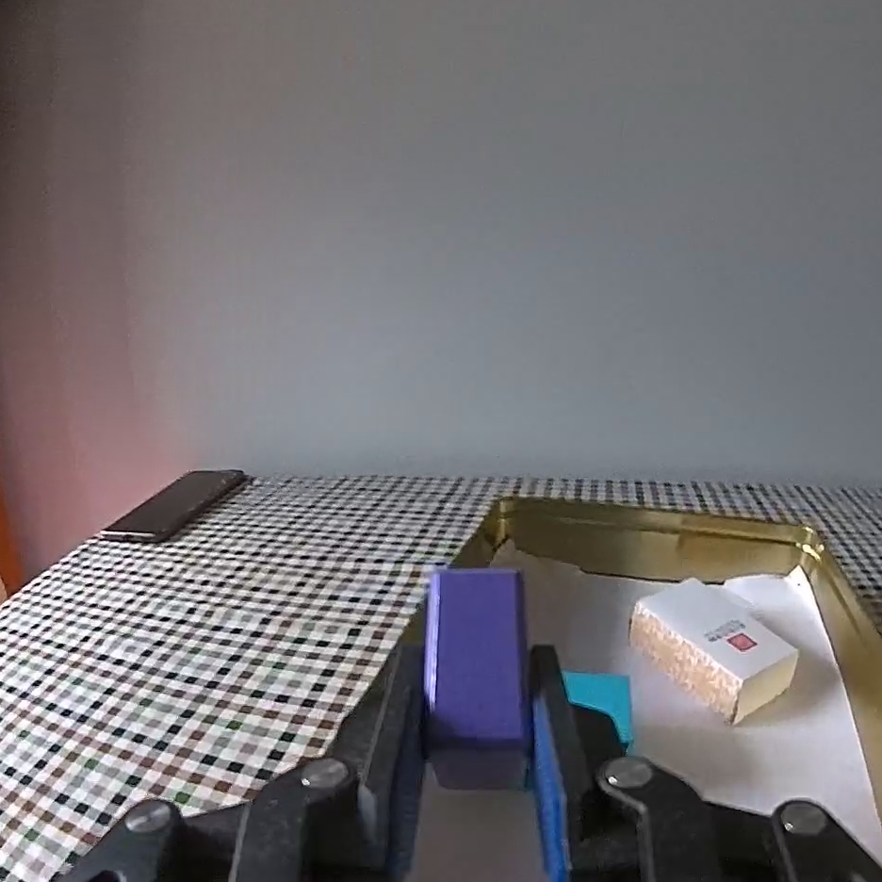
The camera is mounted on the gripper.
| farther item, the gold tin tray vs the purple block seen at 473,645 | gold tin tray |
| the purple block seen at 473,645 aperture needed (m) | 0.018 |
